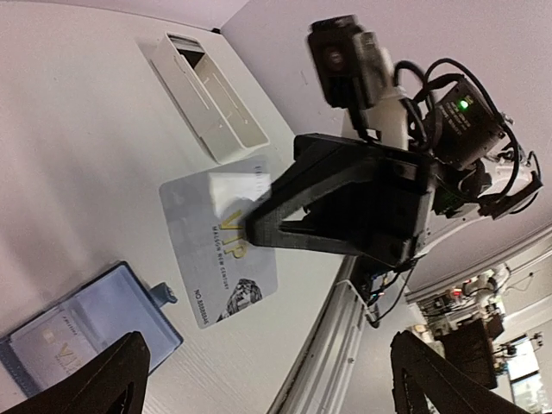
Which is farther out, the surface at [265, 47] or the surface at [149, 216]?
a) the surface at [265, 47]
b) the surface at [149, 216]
a
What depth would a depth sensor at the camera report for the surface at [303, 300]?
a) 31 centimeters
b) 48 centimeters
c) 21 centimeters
b
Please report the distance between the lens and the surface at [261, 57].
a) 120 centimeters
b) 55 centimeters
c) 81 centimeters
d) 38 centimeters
c
